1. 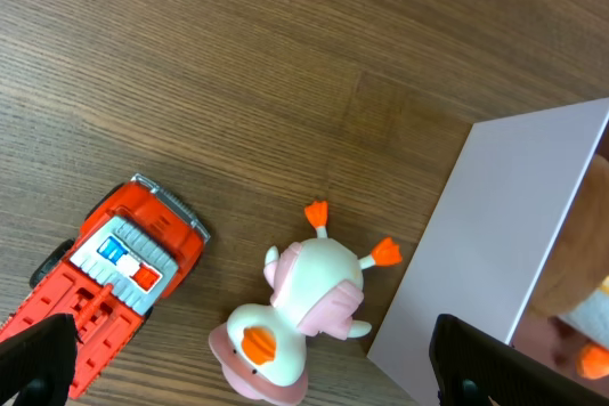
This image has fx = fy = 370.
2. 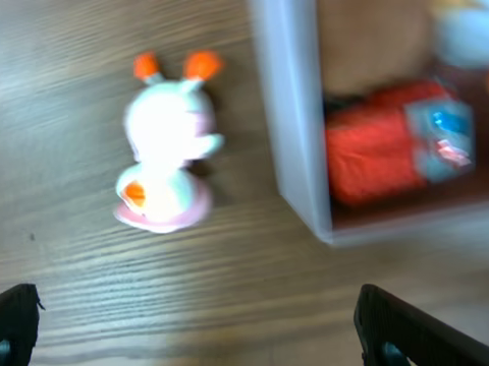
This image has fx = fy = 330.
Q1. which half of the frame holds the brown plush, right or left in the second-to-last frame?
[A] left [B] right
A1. [B]

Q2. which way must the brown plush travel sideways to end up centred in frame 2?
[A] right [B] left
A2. [B]

